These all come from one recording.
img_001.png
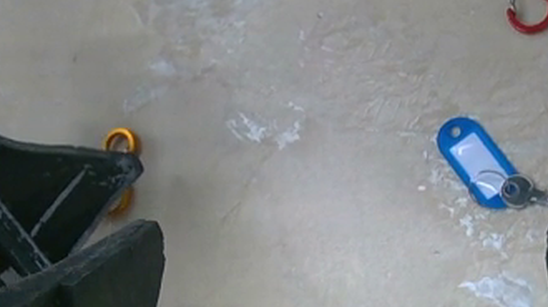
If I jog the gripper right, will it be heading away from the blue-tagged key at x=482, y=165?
Nope.
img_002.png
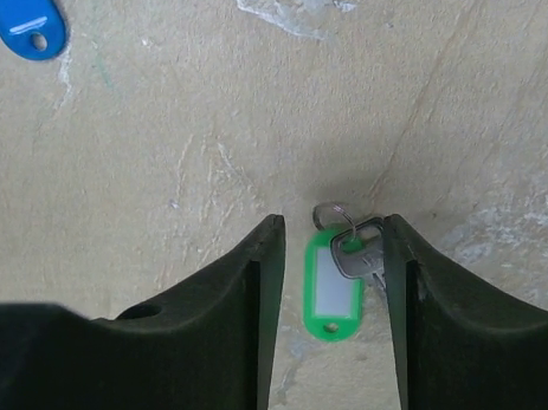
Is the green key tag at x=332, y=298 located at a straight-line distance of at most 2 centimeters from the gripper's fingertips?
Nope.
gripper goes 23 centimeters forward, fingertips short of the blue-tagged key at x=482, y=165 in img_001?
Nope.
